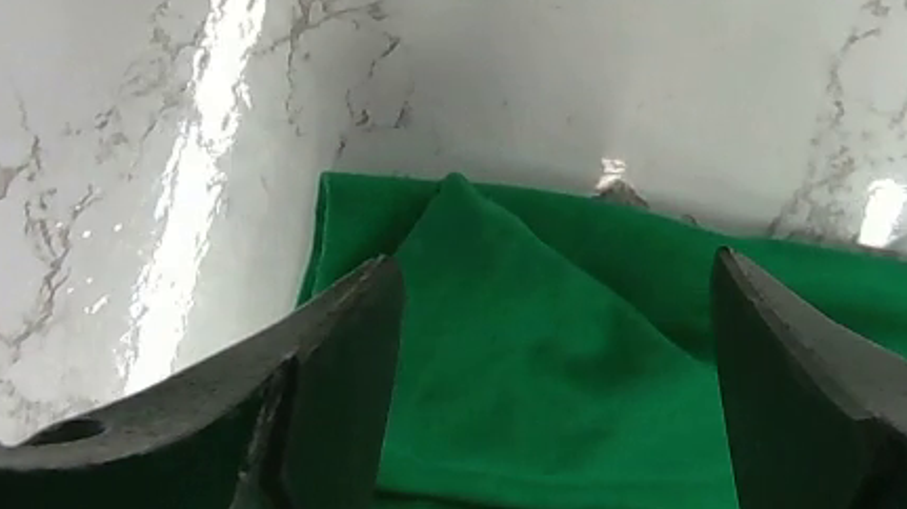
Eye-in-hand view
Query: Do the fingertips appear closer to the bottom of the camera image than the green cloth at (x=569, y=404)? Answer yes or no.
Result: No
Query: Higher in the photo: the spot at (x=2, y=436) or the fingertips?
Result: The fingertips
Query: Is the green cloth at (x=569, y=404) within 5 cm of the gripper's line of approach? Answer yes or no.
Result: No
